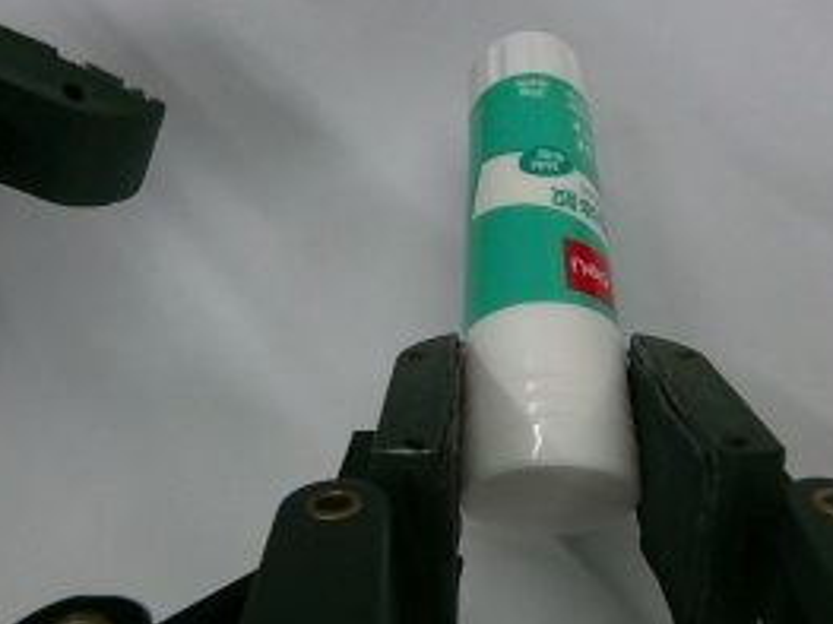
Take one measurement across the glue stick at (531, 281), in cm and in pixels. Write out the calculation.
Actual span: about 2.0 cm
Edges: (467, 281), (609, 281)
Apparent span = 609 - 467 = 142 px
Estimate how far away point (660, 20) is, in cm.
19.4
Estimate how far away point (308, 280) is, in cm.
16.3
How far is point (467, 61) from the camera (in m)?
0.196
